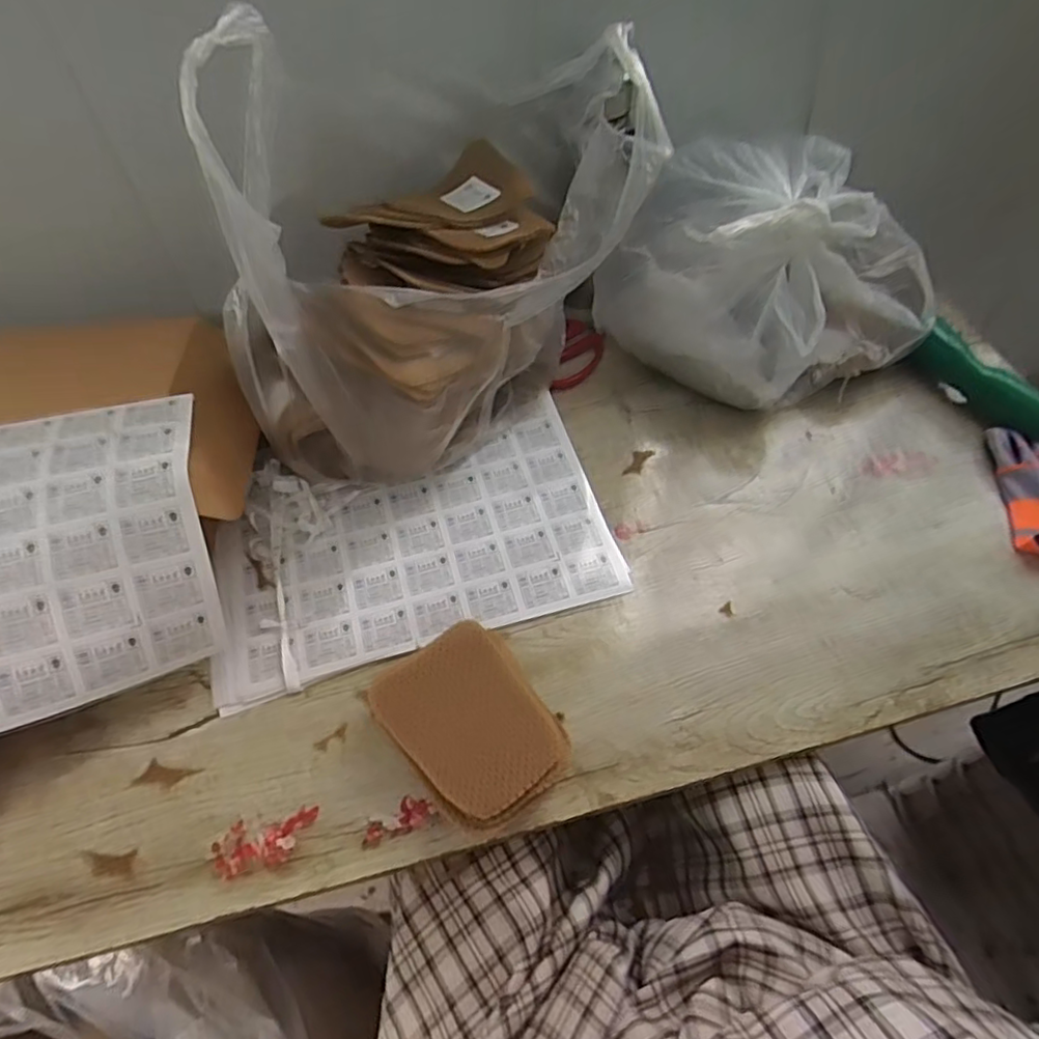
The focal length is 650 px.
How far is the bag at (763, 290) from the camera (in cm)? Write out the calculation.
Opposite edges: (593, 277), (931, 277)
Actual span ≈ 32.4 cm
Span in pixels = 931 - 593 = 338 px
Distance = focal length × actual span / span in pixels = 650 × 32.4 / 338 = 62.3 cm
